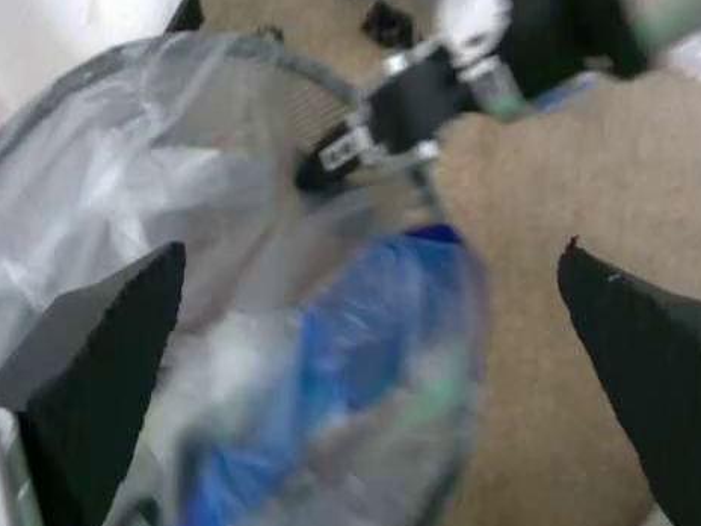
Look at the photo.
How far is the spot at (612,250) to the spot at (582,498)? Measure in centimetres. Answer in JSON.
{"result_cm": 23.6}
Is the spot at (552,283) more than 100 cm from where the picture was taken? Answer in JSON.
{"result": false}
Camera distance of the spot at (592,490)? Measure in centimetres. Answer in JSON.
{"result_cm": 49.9}
